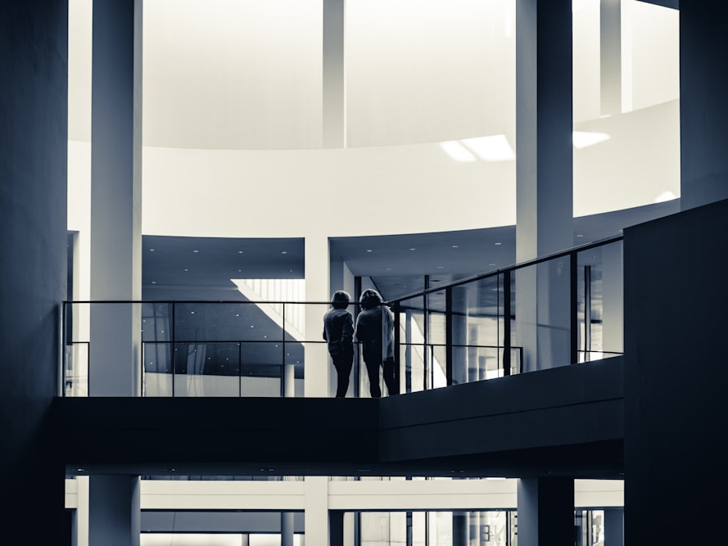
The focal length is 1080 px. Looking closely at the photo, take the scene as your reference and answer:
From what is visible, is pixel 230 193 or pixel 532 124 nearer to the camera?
pixel 532 124

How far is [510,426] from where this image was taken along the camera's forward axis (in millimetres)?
12175

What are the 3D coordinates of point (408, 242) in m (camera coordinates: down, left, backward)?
(-0.77, -1.12, -27.40)

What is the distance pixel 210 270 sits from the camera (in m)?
31.9

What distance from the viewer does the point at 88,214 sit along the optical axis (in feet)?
84.9

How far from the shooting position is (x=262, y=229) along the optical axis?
26.4 meters

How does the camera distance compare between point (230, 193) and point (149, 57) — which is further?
point (149, 57)

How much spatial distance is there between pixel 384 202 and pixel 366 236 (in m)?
0.99

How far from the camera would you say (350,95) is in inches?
1251

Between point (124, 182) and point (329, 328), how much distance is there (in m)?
5.17

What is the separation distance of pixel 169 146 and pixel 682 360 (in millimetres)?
22709

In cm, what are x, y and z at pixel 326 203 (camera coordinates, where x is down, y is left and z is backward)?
(-170, 92, -2630)

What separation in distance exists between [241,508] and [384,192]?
8.74 m

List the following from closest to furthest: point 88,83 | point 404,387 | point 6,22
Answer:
point 6,22
point 404,387
point 88,83

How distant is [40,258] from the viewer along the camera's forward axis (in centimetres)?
1400

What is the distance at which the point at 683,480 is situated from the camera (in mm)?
9063

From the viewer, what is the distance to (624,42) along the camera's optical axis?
30.1 metres

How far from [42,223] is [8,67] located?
2334 millimetres

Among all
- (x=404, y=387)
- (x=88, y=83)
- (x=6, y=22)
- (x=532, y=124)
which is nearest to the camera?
(x=6, y=22)

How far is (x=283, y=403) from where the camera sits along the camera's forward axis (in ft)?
48.8

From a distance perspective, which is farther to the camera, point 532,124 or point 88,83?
point 88,83

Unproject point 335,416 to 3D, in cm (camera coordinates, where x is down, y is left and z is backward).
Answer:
(199, 40, -1496)

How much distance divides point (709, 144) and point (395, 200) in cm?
1471
